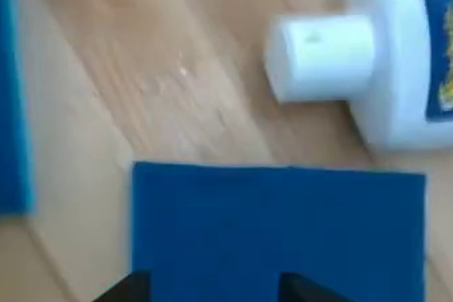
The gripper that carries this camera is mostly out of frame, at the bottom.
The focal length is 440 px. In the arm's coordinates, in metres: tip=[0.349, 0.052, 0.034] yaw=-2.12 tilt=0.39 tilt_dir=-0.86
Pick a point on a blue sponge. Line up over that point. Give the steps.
Blue sponge: at (238, 225)
Spot straight below the gripper: (191, 271)
Gap right in the picture ≈ 0.017 m
Gap up in the picture ≈ 0.015 m
Picture right, in the arm's axes = (cos(yaw), sin(yaw)) = (cos(-2.12), sin(-2.12)) = (-0.522, -0.853)
Picture up, in the arm's axes = (-sin(yaw), cos(yaw)) = (0.853, -0.522)
Move = gap right · picture right + gap up · picture up = 0.017 · (-0.522, -0.853) + 0.015 · (0.853, -0.522) = (0.004, -0.022) m
Target = tip + move = (0.349, 0.052) + (0.004, -0.022) = (0.353, 0.030) m
Distance to move = √(0.004² + (-0.022)²) = 0.022 m
Lined up to begin with (within 0.02 m)? 0.022 ≥ 0.02, so no
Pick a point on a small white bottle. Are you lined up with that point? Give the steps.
Small white bottle: at (440, 56)
Spot straight below the gripper: (191, 271)
Gap right in the picture ≈ 0.074 m
Gap up in the picture ≈ 0.067 m
Picture right, in the arm's axes = (cos(yaw), sin(yaw)) = (cos(-2.12), sin(-2.12)) = (-0.522, -0.853)
Picture up, in the arm's axes = (-sin(yaw), cos(yaw)) = (0.853, -0.522)
Move = gap right · picture right + gap up · picture up = 0.074 · (-0.522, -0.853) + 0.067 · (0.853, -0.522) = (0.019, -0.098) m
Target = tip + move = (0.349, 0.052) + (0.019, -0.098) = (0.368, -0.046) m
Distance to move = √(0.019² + (-0.098)²) = 0.100 m
Lined up (within 0.02 m)? 0.100 ≥ 0.02, so no
